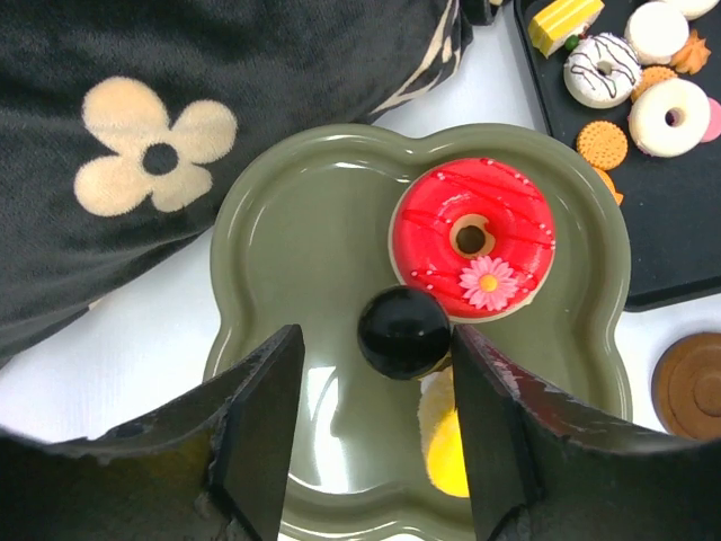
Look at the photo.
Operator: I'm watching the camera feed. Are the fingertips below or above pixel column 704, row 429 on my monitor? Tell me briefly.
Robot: In the picture, the fingertips are above pixel column 704, row 429.
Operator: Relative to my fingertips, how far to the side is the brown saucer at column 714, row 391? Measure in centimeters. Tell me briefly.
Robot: From here, 30.4 cm to the right.
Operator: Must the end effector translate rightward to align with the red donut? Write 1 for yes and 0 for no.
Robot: 1
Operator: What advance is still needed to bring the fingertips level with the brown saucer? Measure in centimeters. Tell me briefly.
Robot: About 11.2 cm, forward only.
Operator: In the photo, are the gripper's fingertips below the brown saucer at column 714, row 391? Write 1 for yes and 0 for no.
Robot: 0.
